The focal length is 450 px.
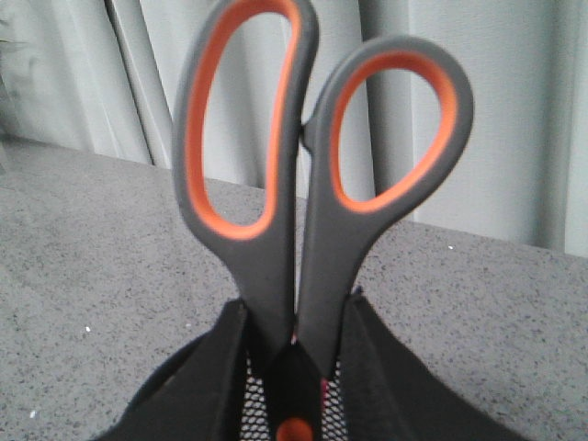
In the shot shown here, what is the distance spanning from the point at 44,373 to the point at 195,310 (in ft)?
0.320

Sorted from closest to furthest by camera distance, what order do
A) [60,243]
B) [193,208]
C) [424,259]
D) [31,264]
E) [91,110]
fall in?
1. [193,208]
2. [424,259]
3. [31,264]
4. [60,243]
5. [91,110]

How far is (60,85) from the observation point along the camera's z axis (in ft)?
2.210

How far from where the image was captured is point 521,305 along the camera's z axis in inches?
11.61

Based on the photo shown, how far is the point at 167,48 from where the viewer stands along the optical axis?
501 millimetres

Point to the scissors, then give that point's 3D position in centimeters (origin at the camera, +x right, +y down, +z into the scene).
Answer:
[322, 216], at (0.6, 0.1, 11.8)

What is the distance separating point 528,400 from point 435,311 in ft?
0.254

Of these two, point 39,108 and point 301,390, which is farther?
point 39,108

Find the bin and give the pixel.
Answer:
(333, 416)

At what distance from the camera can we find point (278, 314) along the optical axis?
112 mm

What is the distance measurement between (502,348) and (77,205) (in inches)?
18.10

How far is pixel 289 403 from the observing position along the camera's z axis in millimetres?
115

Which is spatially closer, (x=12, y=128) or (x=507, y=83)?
(x=507, y=83)

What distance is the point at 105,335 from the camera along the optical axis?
30.7 cm

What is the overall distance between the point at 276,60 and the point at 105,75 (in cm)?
26.6

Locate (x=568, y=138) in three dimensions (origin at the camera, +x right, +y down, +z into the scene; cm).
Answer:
(18.9, -5.1, 31.8)

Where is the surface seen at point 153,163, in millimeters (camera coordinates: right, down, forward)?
(-200, -67, 630)

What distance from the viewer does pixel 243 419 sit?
100 millimetres

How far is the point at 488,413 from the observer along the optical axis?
0.741ft
